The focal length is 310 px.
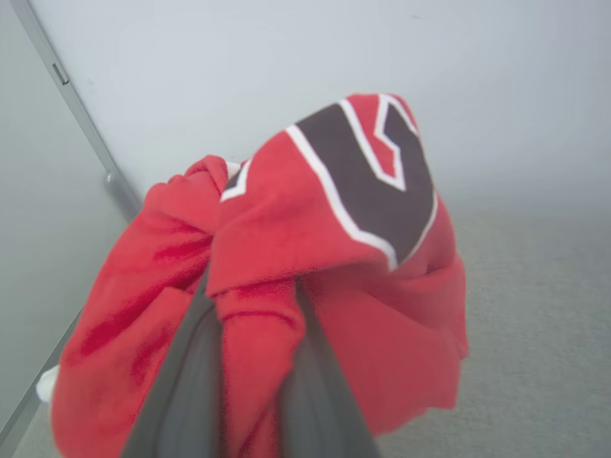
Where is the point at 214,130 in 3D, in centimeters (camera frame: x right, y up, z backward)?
(-16.7, 18.1, -54.8)

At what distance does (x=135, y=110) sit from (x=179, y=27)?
192mm

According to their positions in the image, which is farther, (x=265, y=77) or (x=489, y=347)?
(x=265, y=77)

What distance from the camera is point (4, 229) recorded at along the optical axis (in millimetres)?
421

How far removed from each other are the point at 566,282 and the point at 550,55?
280 millimetres

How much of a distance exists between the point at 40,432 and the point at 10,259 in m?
0.352

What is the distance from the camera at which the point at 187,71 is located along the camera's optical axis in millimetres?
471

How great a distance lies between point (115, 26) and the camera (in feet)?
1.408

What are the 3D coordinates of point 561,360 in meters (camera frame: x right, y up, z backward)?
(0.203, -0.105, -0.268)

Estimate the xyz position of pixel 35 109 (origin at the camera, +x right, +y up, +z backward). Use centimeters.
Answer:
(-44.5, 19.8, -44.7)

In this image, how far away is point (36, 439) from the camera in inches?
8.72

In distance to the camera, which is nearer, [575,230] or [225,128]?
[575,230]

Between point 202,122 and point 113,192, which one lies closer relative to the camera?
point 202,122

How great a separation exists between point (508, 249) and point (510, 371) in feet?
0.458

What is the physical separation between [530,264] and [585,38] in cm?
28.4

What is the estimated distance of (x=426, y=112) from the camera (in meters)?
0.472

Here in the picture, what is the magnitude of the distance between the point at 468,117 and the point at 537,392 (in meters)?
0.363

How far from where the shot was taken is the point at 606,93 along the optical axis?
419mm

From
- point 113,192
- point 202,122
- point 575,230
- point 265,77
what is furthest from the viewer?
point 113,192

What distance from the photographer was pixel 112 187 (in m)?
0.651

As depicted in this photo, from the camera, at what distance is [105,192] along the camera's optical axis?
25.06 inches

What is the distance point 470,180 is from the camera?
21.48 inches

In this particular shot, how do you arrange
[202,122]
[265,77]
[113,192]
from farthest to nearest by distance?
[113,192]
[202,122]
[265,77]
